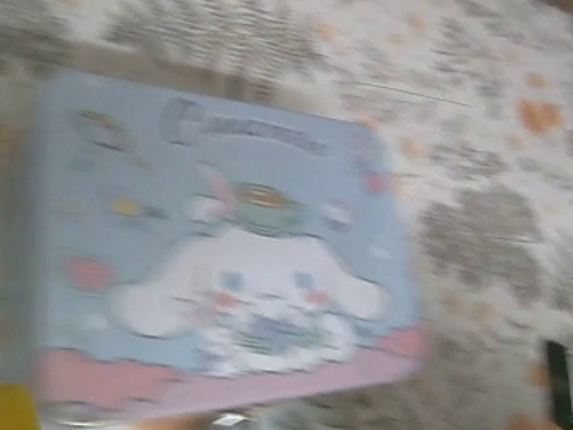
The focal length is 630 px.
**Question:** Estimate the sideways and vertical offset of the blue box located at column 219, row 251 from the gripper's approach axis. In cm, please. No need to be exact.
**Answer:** left 5cm, down 6cm

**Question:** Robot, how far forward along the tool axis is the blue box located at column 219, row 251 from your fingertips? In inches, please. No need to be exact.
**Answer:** 6in

